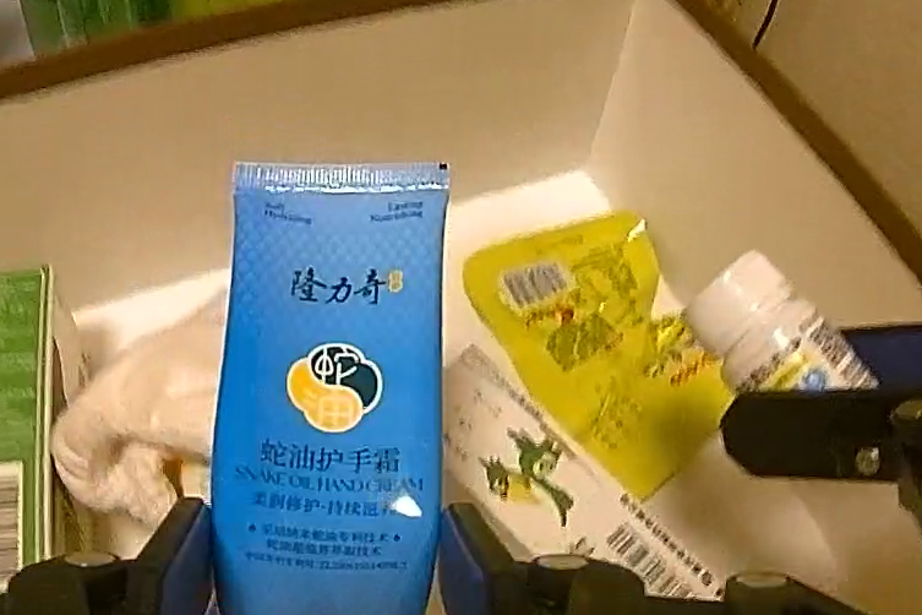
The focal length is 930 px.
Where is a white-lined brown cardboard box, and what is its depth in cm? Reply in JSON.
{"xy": [159, 137], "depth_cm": 28.1}
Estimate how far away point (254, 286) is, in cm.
14.4
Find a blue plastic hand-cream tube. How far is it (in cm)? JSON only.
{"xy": [327, 407], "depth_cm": 13.9}
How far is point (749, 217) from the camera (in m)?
0.281
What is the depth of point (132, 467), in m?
0.229
